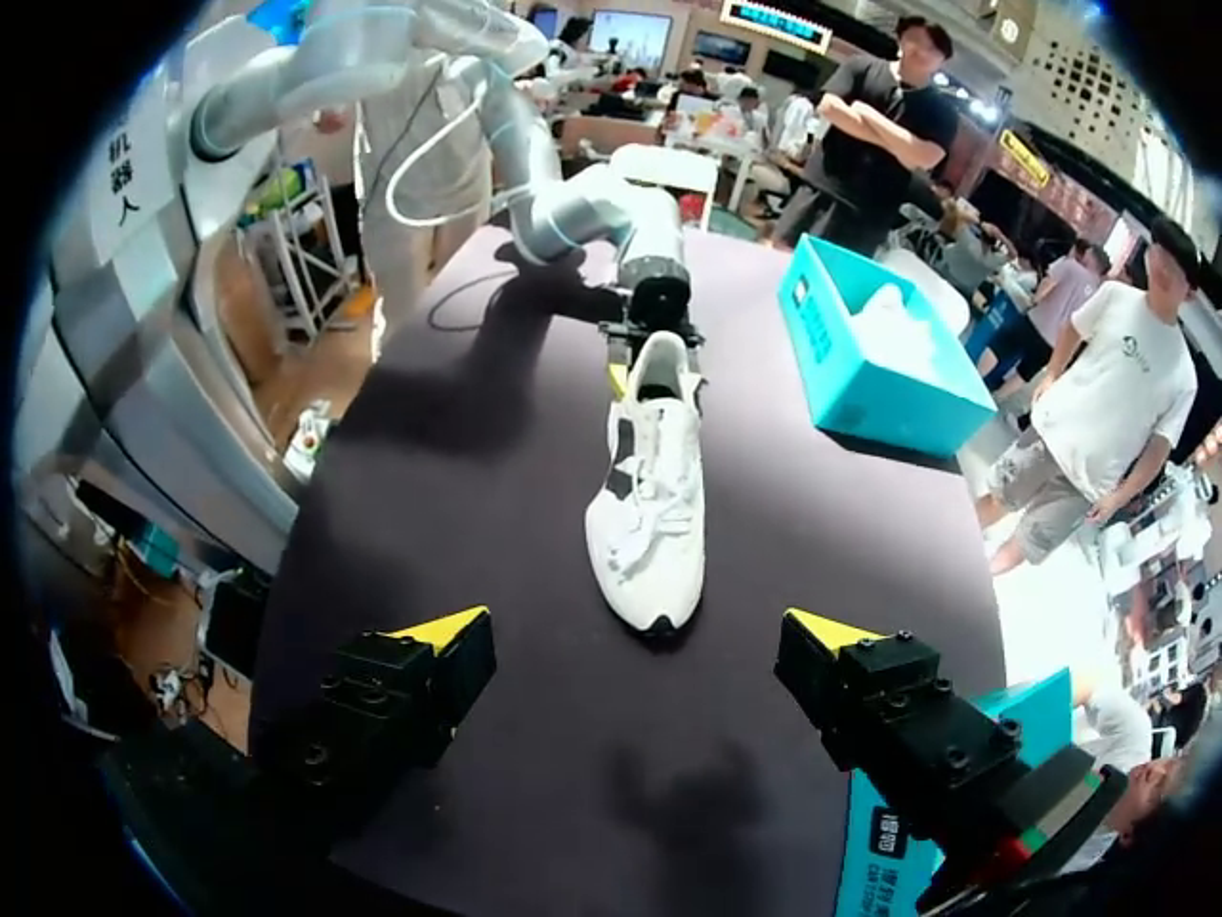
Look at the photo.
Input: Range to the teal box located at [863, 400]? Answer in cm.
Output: 47.1 centimetres
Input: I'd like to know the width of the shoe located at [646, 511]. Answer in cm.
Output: 8.9 centimetres
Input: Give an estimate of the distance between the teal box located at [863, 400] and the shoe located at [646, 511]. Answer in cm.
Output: 34.9 centimetres
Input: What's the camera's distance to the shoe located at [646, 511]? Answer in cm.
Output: 33.6 centimetres
